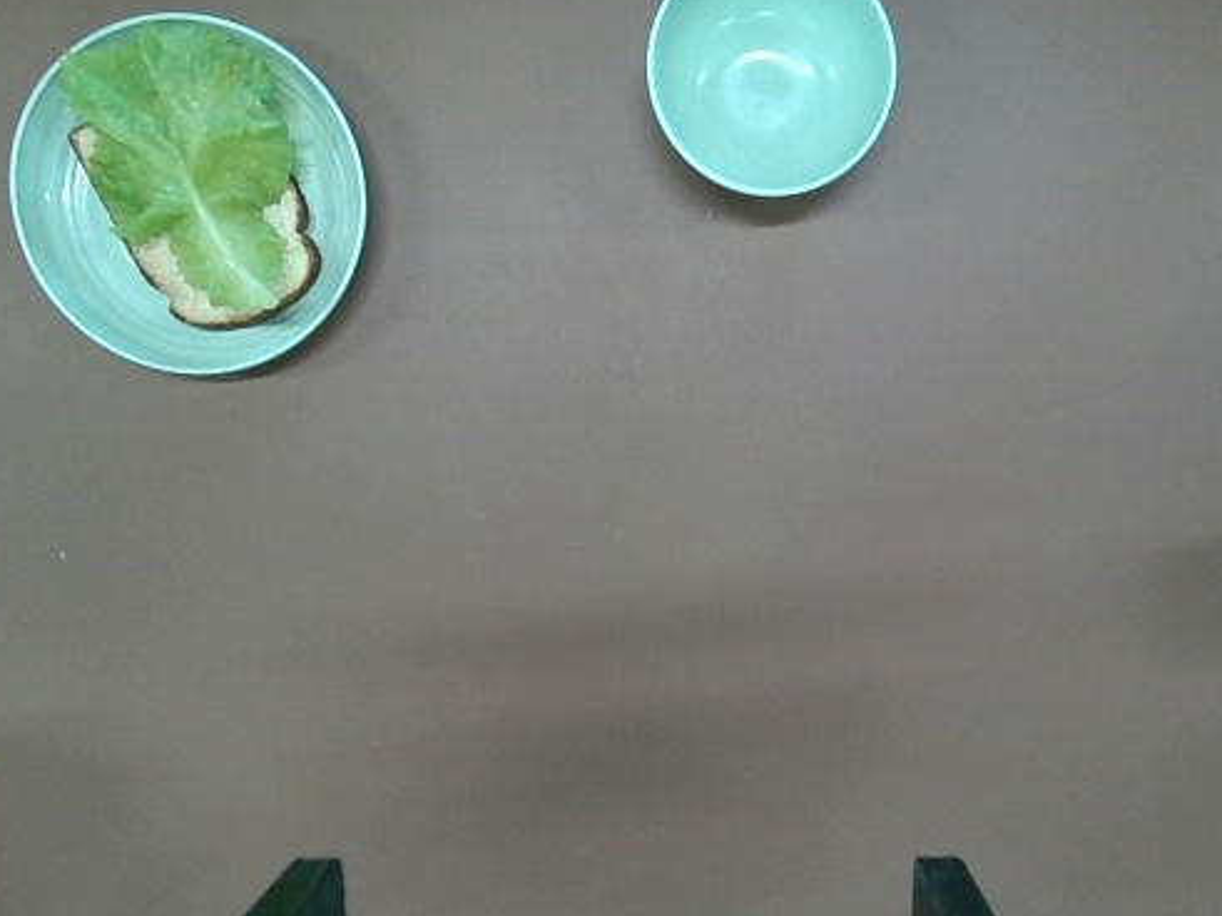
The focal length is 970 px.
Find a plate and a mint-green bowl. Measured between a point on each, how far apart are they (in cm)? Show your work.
Plate: pixel (83, 267), depth ≈ 56.1 cm
Mint-green bowl: pixel (770, 53), depth ≈ 55.5 cm
Difference in the image plane ≈ 42.0 cm
Depth difference = 56.1 − 55.5 = 0.6 cm
Distance = √(difference in the image plane² + depth difference²) = √(42.0² + 0.6²) = 42.0 cm
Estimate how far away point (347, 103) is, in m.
0.566
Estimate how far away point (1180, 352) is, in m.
0.595
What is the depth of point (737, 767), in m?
0.620
